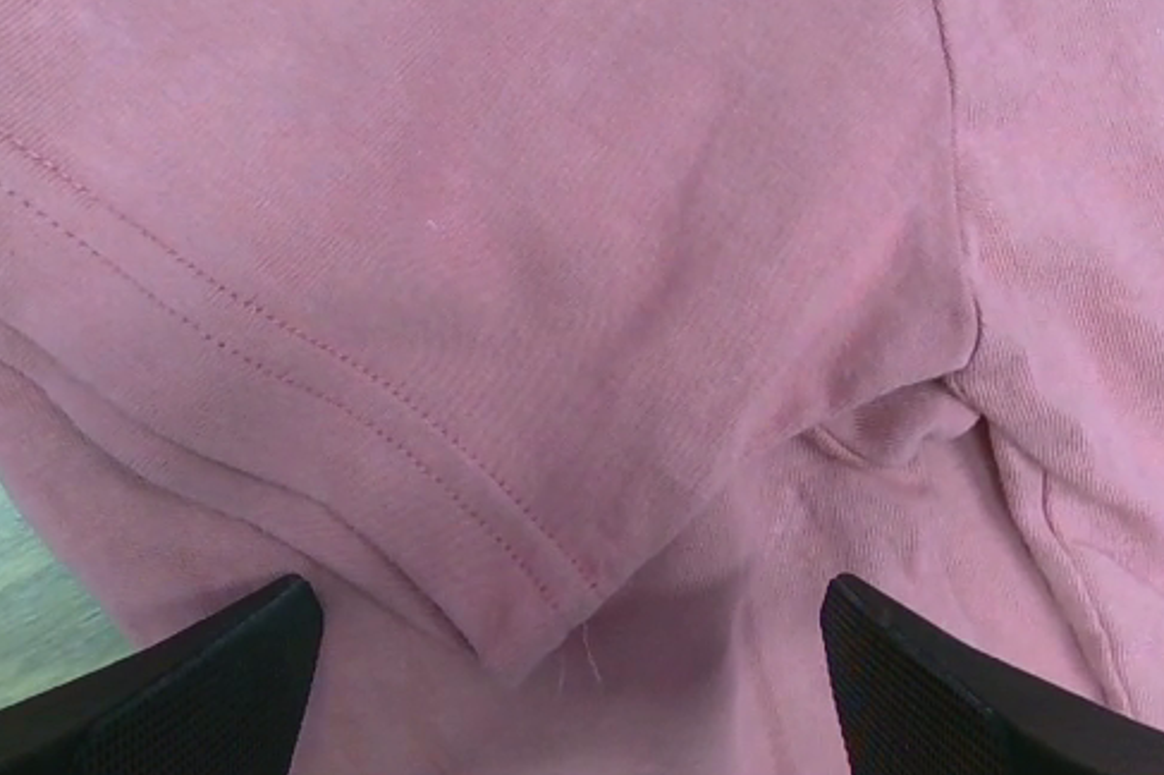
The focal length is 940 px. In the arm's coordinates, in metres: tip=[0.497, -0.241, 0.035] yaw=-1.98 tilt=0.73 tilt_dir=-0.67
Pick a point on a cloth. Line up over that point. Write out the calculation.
Cloth: pixel (567, 276)
Spot straight below the gripper: (553, 579)
Error right in the picture: about 0.003 m
Error up in the picture: about 0.050 m
Picture right, in the arm's axes = (cos(yaw), sin(yaw)) = (cos(-1.98), sin(-1.98)) = (-0.398, -0.917)
Picture up, in the arm's axes = (-sin(yaw), cos(yaw)) = (0.917, -0.398)
Move = error right * picture right + error up * picture up = 0.003 * (-0.398, -0.917) + 0.050 * (0.917, -0.398) = (0.045, -0.023) m
Target = tip + move = (0.497, -0.241) + (0.045, -0.023) = (0.542, -0.264) m
Distance to move = sqrt(0.045^2 + (-0.023)^2) = 0.051 m
Lined up before moving (within 0.02 m)? 0.051 >= 0.02, so no
